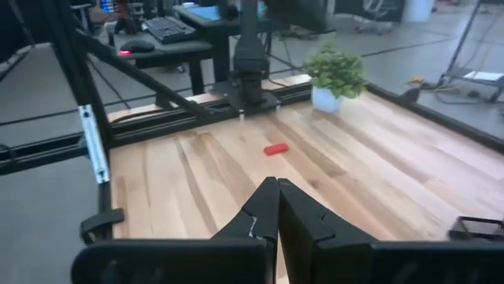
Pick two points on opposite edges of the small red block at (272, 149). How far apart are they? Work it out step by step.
Real size ≈ 5.6 cm
Endpoints: (263, 152), (288, 146)
Size in the image = sqrt((288 - 263)^2 + (152 - 146)^2) = 26 px
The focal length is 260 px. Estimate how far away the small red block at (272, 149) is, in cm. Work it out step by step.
Depth = focal length * real size / size in the image = 260 * 5.6 / 26 = 56.0 cm
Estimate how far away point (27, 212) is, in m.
1.50
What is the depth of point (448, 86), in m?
2.89
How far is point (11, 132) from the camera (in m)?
2.29
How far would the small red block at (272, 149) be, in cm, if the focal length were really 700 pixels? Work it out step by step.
Depth = focal length * real size / size in the image = 700 * 5.6 / 26 = 150.8 cm
